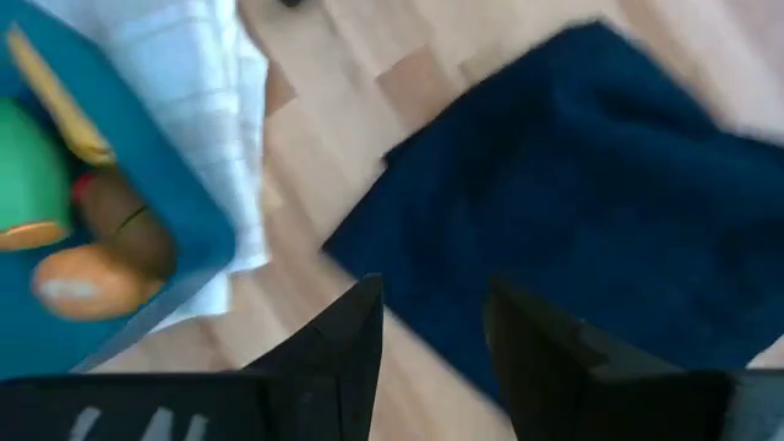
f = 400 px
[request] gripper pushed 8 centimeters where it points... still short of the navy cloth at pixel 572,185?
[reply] yep
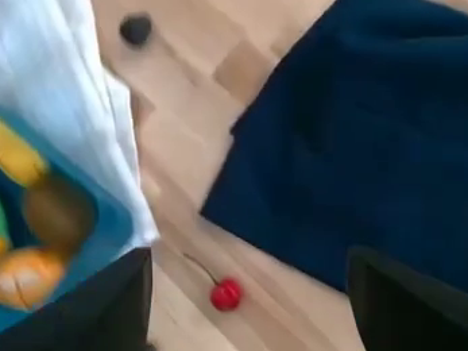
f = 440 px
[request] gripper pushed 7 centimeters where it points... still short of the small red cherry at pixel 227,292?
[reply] yep
